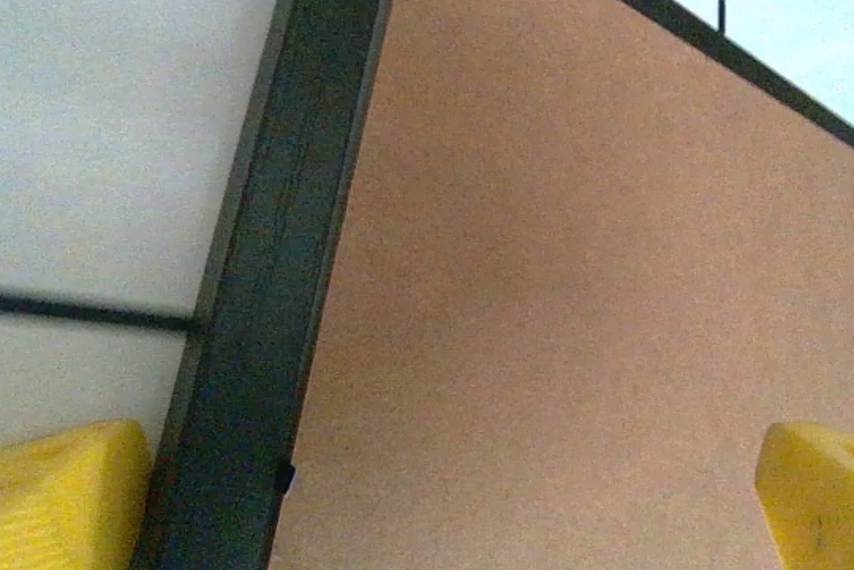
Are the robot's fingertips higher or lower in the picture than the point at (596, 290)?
Lower
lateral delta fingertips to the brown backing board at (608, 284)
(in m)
Right: 0.035 m
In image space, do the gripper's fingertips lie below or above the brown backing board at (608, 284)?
Below
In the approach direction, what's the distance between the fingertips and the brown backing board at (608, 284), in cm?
5.4 cm
